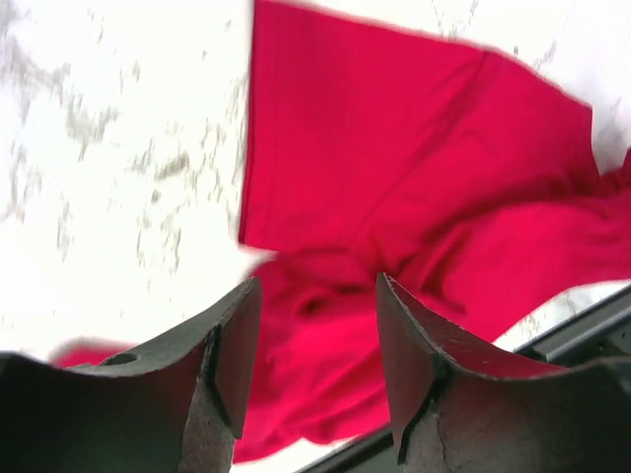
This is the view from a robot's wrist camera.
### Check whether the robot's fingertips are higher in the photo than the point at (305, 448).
yes

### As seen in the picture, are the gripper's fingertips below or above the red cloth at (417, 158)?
below

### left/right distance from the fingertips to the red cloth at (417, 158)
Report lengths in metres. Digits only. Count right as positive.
0.078

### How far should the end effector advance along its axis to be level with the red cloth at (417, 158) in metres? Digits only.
0.163

